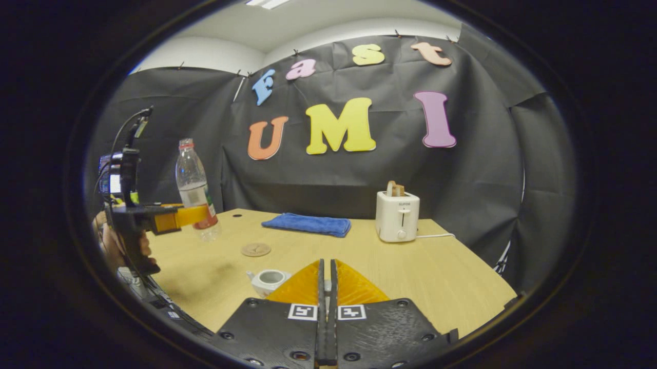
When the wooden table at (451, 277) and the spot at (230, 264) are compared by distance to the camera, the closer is the wooden table at (451, 277).
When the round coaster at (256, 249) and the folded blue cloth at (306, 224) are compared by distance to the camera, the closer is the round coaster.
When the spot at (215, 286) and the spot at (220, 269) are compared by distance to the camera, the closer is the spot at (215, 286).
